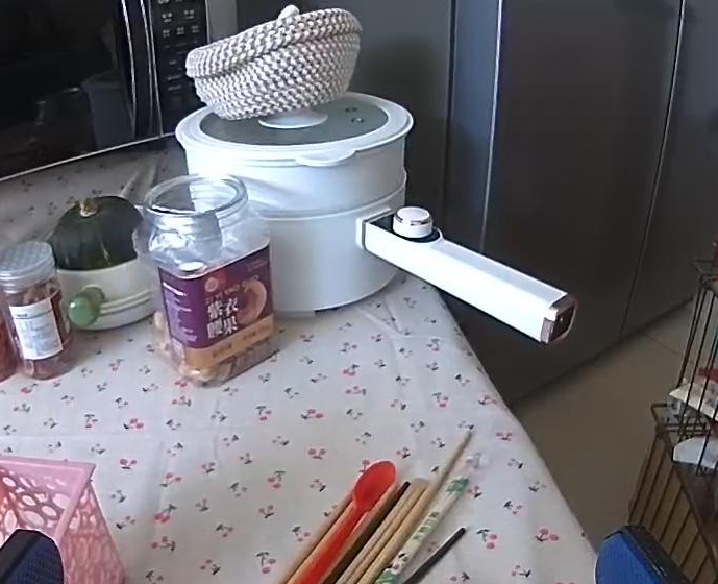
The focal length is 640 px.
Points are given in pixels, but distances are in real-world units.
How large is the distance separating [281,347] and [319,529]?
218mm

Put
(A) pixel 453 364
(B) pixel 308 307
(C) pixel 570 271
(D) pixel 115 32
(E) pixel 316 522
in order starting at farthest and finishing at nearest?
(C) pixel 570 271
(D) pixel 115 32
(B) pixel 308 307
(A) pixel 453 364
(E) pixel 316 522

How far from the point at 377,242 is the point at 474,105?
216mm

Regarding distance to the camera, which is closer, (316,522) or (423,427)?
(316,522)

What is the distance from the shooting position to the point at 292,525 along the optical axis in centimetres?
42.0

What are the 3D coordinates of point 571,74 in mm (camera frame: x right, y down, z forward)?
(253, -262, 707)

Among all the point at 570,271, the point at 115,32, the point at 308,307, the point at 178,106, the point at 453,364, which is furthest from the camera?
the point at 570,271

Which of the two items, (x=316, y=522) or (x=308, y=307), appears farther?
(x=308, y=307)

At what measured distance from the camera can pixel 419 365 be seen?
578 mm

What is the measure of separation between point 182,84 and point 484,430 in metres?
0.553

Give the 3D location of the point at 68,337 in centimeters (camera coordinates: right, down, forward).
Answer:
(-27.1, 3.9, 55.6)

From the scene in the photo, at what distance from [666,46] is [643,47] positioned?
0.237 feet

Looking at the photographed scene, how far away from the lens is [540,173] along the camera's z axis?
0.744 m

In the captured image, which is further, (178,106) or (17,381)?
(178,106)

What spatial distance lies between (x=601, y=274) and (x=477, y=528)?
0.631 m

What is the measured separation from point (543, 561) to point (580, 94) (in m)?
0.566

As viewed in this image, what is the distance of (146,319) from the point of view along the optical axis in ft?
2.072

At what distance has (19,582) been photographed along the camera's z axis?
3.30 inches

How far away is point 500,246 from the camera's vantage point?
2.480ft

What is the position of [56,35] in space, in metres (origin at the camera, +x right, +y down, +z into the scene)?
(-0.341, -0.301, 0.638)

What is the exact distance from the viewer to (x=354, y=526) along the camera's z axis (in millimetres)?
411

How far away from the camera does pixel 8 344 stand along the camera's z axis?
53.9 cm

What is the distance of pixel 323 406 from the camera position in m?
0.530
